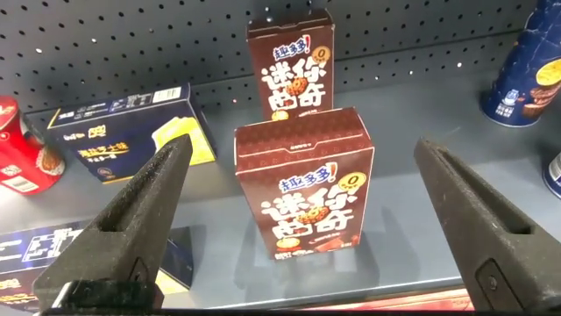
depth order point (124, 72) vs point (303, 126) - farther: point (124, 72)
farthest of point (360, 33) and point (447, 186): point (360, 33)
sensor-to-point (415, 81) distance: 45.0 centimetres
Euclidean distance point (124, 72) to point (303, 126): 31.0 centimetres
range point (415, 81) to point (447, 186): 40.5 centimetres
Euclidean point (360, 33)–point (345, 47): 2.5 centimetres
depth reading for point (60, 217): 36.5 centimetres
